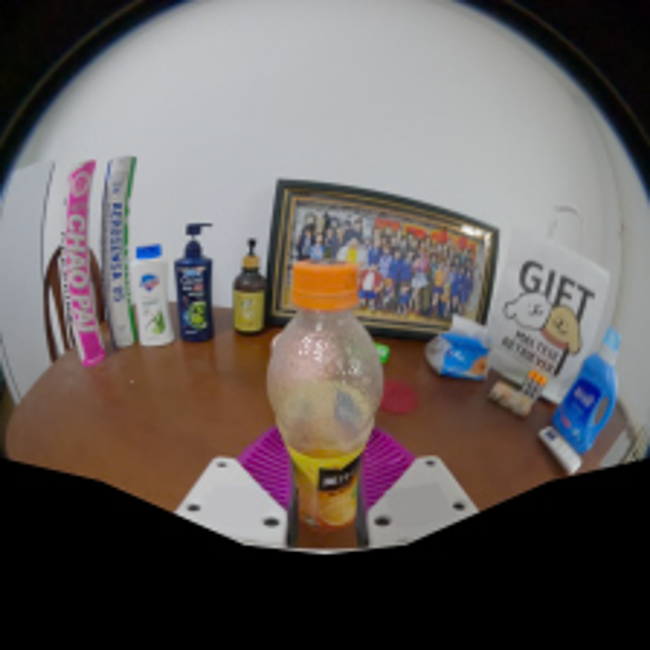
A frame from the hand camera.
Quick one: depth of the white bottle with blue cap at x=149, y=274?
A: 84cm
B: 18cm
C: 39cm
C
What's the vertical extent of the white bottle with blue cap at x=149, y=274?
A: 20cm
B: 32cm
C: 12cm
A
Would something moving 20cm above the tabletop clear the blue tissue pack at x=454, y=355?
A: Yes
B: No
A
